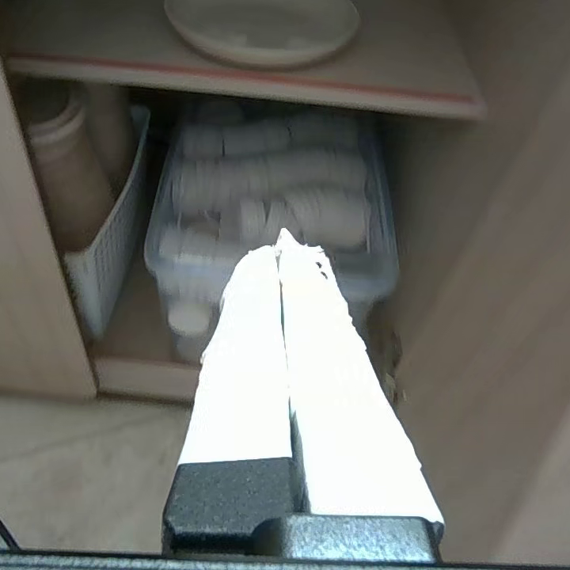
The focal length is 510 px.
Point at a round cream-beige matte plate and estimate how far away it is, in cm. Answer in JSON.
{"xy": [253, 32], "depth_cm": 53.3}
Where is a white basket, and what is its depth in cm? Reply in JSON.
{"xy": [98, 264], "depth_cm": 67.1}
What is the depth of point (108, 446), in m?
0.752
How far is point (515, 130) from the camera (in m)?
0.414
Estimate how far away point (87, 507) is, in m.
0.694
